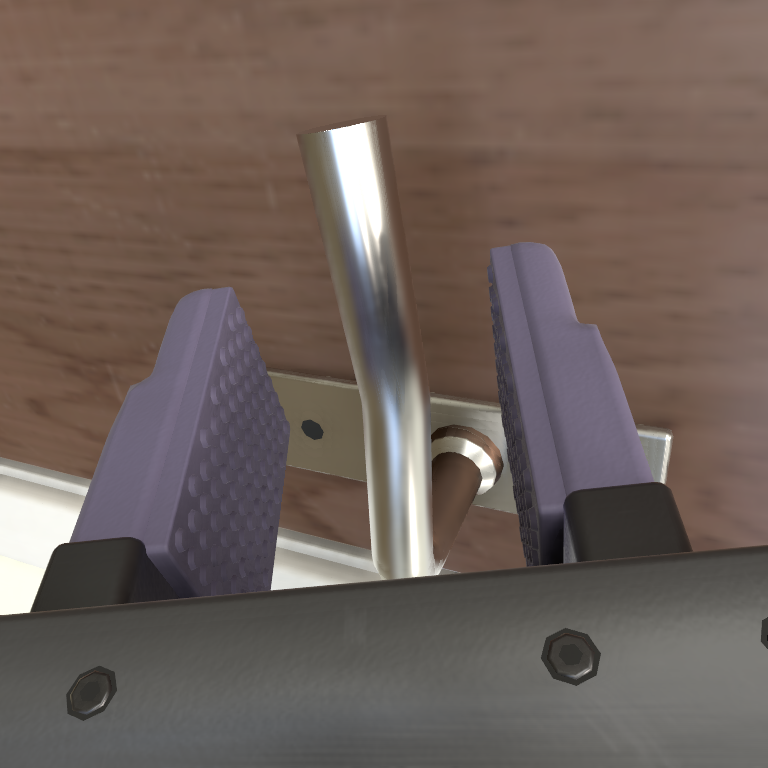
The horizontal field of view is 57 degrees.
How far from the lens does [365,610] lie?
66 mm

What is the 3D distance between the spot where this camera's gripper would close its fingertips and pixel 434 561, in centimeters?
7.4

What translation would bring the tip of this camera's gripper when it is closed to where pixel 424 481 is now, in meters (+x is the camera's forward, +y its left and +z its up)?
(0.029, -0.010, -0.029)

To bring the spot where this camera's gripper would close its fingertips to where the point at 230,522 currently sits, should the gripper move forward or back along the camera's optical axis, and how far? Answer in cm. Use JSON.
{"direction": "back", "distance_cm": 2.6}

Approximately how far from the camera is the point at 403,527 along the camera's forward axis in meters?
0.165

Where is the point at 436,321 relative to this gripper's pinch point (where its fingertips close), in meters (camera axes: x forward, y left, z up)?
(0.077, -0.017, 0.012)

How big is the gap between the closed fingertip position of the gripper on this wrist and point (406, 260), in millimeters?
19

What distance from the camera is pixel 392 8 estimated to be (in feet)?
0.542

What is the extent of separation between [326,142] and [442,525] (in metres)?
0.111

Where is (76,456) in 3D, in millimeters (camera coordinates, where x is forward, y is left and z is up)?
(327, 142, -34)

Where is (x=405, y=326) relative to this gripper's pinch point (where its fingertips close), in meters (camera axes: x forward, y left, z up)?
(0.008, -0.005, 0.005)

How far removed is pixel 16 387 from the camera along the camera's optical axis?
31.6 centimetres

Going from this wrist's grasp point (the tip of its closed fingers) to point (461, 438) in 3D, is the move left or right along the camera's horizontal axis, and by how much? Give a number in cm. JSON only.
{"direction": "right", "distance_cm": 2.5}

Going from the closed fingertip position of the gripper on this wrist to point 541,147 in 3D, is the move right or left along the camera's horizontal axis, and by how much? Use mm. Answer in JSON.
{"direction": "right", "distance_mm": 39}

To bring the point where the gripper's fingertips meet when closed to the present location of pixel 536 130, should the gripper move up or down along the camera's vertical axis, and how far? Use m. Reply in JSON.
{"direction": "up", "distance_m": 0.053}

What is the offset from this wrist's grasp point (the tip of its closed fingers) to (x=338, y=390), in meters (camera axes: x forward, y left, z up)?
(0.101, 0.014, -0.009)

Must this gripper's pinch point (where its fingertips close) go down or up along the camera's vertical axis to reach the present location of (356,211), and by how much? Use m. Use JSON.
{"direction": "up", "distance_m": 0.025}

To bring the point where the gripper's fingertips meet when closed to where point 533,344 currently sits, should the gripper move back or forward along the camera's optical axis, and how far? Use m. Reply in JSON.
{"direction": "back", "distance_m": 0.035}
